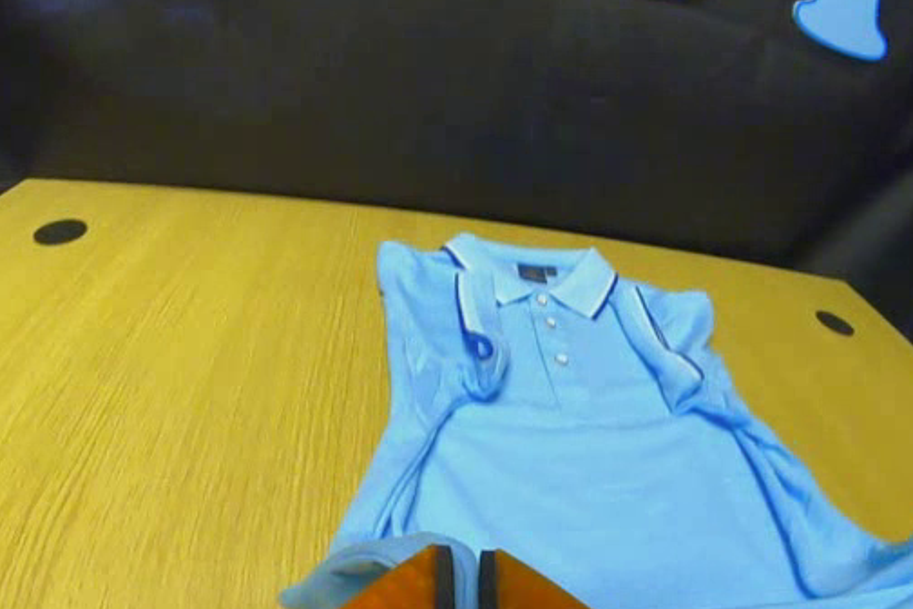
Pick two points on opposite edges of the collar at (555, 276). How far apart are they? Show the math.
True size: about 13.9 cm
Opposite edges: (457, 261), (612, 286)
Size in the image = sqrt((612 - 457)^2 + (286 - 261)^2) = 157 px
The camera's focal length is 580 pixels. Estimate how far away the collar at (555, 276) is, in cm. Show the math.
Distance from the camera = focal length * true size / size in the image = 580 * 13.9 / 157 = 51.4 cm
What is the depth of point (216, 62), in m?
0.461
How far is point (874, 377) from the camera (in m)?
0.461
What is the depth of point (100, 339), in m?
0.327
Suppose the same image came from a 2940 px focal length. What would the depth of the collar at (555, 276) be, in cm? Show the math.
Distance from the camera = focal length * true size / size in the image = 2940 * 13.9 / 157 = 260.3 cm
